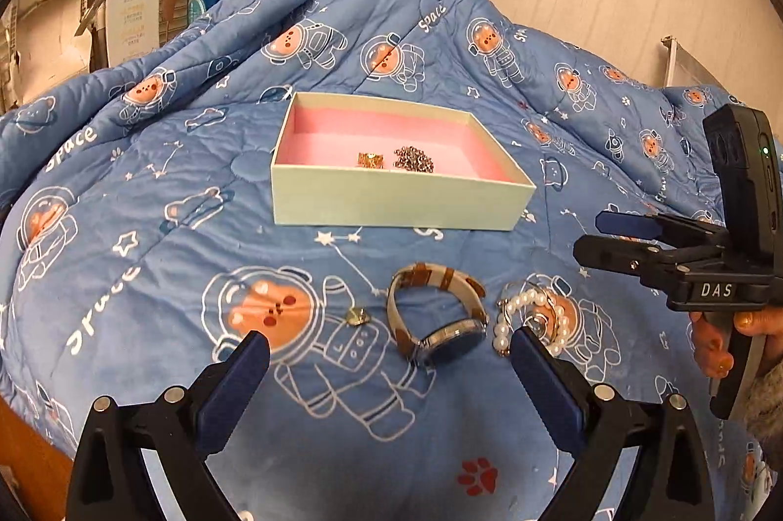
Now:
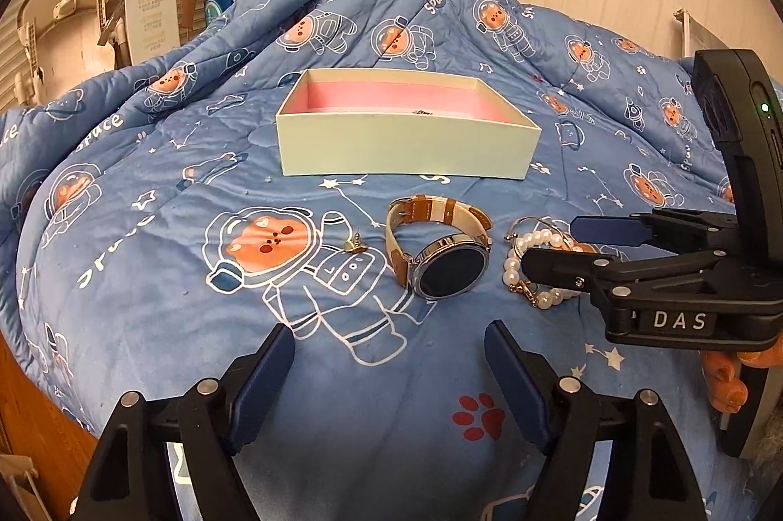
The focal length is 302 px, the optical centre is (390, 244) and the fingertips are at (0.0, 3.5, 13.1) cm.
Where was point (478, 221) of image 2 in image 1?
[474, 292]
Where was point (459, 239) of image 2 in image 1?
[463, 326]
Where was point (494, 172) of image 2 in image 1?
[485, 225]
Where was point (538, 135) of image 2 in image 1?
[532, 191]
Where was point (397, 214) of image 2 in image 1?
[398, 283]
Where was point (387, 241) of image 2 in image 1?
[389, 313]
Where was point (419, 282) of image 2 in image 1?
[423, 360]
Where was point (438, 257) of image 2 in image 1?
[444, 344]
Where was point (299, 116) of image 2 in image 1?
[297, 168]
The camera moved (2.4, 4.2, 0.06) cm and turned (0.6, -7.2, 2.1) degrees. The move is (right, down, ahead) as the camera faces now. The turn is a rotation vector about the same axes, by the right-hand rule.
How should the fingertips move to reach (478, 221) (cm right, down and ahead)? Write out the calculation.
Match in image 1: (474, 292)
Lens distortion: small
Corrected for the turn = (474, 292) rotated by (-0.6, 7.2, -2.1) degrees = (519, 294)
Parallax in y = 294 - 221 = 73 px
Pixels from centre = 294 - 244 = 50 px
Depth = (focal length * move down - pixels from centre * move ahead) / parallax = (302 * 4.2 - 50 * 0.06) / 73 = (1268.4 - 3) / 73 = 1265.4 / 73 = 17.3 cm
Right of the camera = (x - centre x) * depth / focal length = (478 - 390) * 17.3 / 302 = 5.0 cm
Down from the camera = (y - centre y) * depth / focal length = (221 - 244) * 17.3 / 302 = -1.3 cm
From the fingertips = (right, down, depth) - fingertips = (5.0, -1.3, 17.3) - (0.0, 3.5, 13.1) = (5.0, -4.8, 4.2) cm
Between the fingers? no
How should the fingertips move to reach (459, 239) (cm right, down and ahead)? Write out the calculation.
Match in image 1: (463, 326)
Lens distortion: small
Corrected for the turn = (463, 326) rotated by (-0.6, 7.2, -2.1) degrees = (508, 329)
Parallax in y = 329 - 239 = 90 px
Pixels from centre = 329 - 244 = 85 px
Depth = (focal length * move down - pixels from centre * move ahead) / parallax = (302 * 4.2 - 85 * 0.06) / 90 = (1268.4 - 5.1) / 90 = 1263.3 / 90 = 14.0 cm
Right of the camera = (x - centre x) * depth / focal length = (459 - 390) * 14.0 / 302 = 3.2 cm
Down from the camera = (y - centre y) * depth / focal length = (239 - 244) * 14.0 / 302 = -0.2 cm
From the fingertips = (right, down, depth) - fingertips = (3.2, -0.2, 14.0) - (0.0, 3.5, 13.1) = (3.2, -3.7, 0.9) cm
Between the fingers? no
